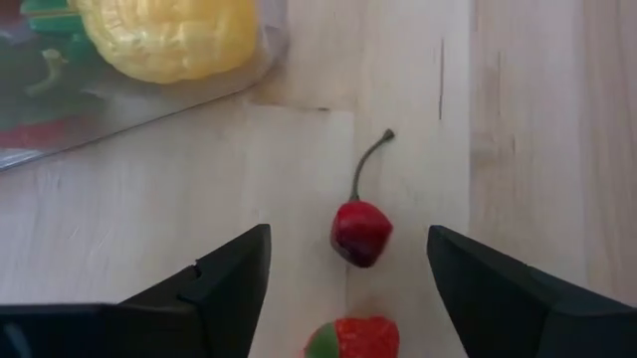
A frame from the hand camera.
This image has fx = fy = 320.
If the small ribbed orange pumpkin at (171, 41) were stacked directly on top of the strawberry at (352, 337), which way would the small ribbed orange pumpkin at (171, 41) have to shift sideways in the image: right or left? right
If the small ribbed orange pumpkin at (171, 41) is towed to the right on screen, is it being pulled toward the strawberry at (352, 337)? yes
